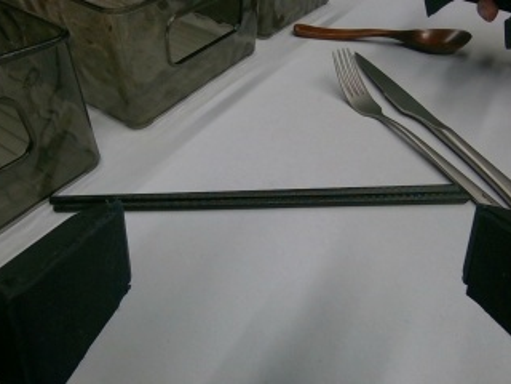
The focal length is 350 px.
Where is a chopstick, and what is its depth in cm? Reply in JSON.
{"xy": [439, 194], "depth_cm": 21.7}
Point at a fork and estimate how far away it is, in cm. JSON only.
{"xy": [363, 103], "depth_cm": 27.6}
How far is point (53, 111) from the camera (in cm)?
16.4
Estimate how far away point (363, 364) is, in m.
0.149
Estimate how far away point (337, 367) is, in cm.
14.7
